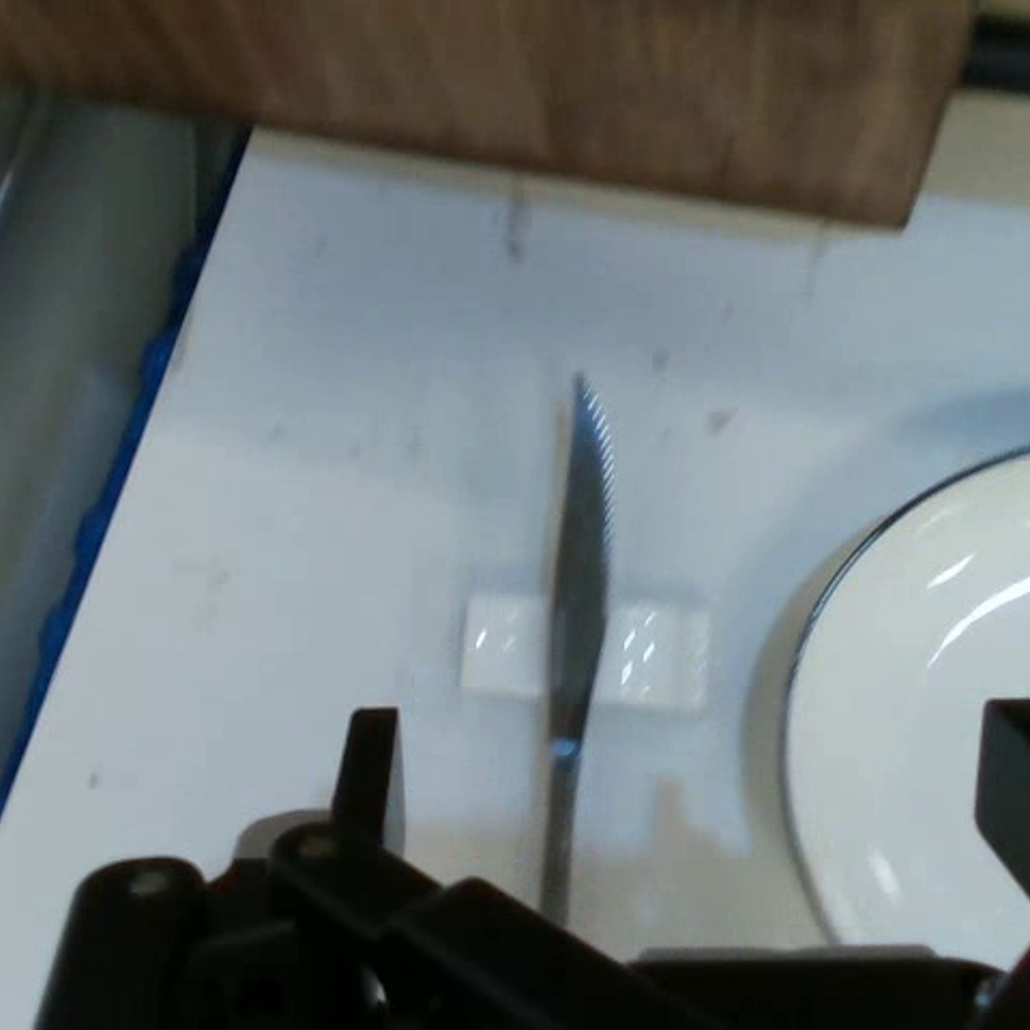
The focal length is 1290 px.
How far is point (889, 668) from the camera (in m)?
0.370
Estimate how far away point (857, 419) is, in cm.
40.0
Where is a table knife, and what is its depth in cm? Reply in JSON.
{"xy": [578, 604], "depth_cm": 39.0}
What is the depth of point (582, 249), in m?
0.431
